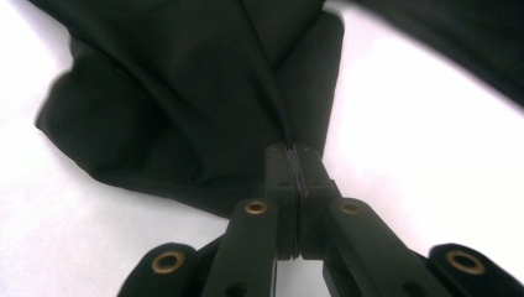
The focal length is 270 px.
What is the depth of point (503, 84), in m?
0.17
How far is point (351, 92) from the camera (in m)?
0.15
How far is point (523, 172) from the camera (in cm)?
15.4
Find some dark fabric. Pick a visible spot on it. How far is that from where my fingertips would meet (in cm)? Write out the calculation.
Where the fingertips would meet: pixel (286, 164), depth ~ 11.2 cm
Dark fabric: pixel (197, 83), depth ~ 11.2 cm
Ahead = object depth - fingertip depth = 11.2 - 11.2 = 0.0 cm
Right of the fingertips ~ -3.7 cm
Down from the fingertips ~ -3.4 cm
Total distance = sqrt(ahead**2 + right**2 + down**2) = sqrt(0.0**2 + (-3.7)**2 + (-3.4)**2) = 5.0 cm
